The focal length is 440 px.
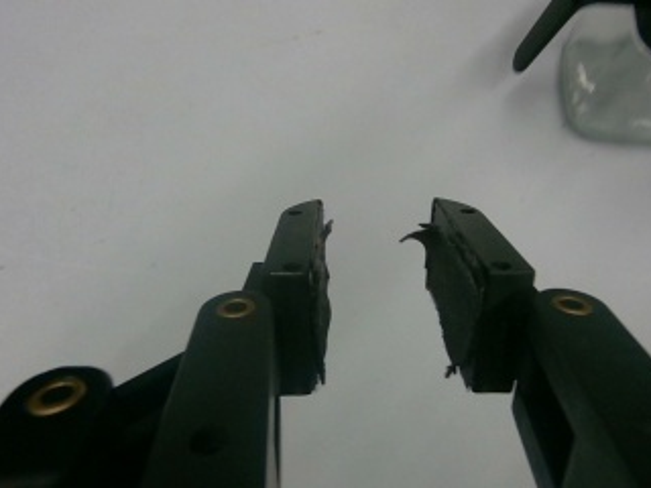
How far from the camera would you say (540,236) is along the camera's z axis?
0.226 meters

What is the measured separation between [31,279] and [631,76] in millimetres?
357

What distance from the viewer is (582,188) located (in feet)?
0.761

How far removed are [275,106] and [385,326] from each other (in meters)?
0.143

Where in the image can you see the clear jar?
[615, 92]

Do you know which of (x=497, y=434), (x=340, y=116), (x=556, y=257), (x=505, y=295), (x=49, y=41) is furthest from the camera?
(x=49, y=41)

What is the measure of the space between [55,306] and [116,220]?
0.054 meters

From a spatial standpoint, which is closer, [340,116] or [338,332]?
[338,332]

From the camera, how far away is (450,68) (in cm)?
26.0

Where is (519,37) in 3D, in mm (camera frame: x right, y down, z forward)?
(118, -126, 262)

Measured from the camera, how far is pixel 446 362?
21.1 centimetres

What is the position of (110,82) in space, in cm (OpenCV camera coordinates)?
(-13.3, -10.0, 27.9)

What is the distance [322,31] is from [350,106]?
0.058 metres

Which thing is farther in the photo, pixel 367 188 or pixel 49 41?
pixel 49 41

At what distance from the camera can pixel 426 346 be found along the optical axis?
0.701 feet

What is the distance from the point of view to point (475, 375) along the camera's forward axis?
0.082 m

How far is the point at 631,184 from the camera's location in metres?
0.231

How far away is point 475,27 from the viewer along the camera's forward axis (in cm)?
26.7
